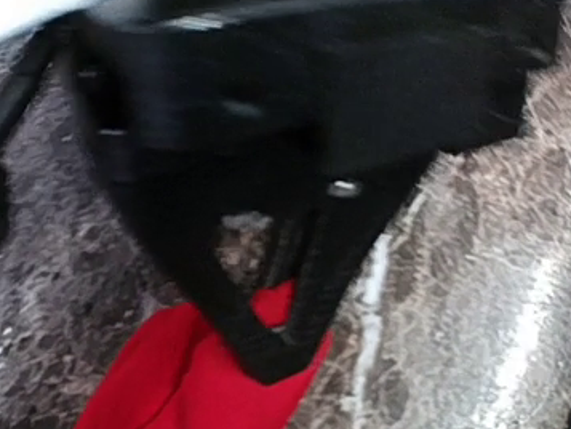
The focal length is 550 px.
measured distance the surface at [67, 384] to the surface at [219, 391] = 2.3 in
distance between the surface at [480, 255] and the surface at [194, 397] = 4.0 in
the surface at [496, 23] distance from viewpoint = 2.5 in
